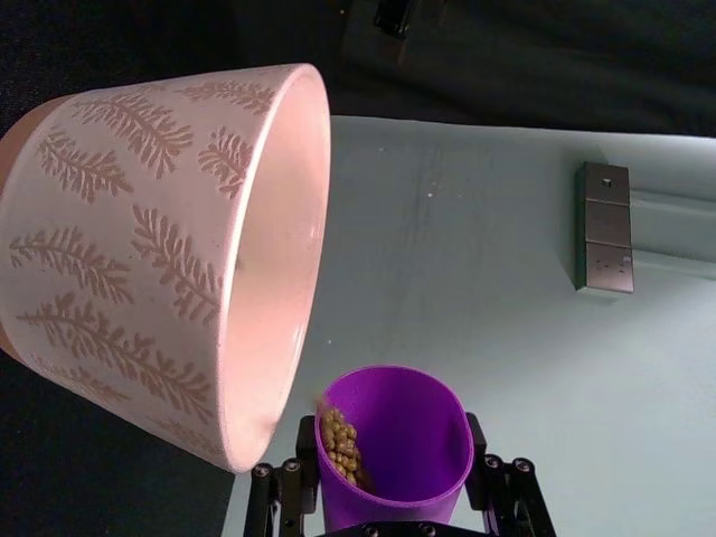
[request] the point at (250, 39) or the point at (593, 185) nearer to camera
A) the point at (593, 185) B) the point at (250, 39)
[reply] B)
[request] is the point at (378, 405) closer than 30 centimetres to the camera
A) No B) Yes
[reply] B)
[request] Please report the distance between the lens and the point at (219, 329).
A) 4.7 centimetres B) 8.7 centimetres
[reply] B)
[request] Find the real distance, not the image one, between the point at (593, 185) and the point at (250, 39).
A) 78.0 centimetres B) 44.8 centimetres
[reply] A)
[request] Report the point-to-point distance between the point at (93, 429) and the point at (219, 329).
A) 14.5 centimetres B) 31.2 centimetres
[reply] A)
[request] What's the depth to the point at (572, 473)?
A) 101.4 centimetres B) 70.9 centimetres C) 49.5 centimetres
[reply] B)
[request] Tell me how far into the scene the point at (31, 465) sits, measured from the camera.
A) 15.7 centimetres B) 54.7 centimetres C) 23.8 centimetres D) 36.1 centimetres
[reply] A)
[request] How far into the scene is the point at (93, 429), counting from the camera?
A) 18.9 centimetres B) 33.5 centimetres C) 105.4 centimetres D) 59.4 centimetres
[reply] A)
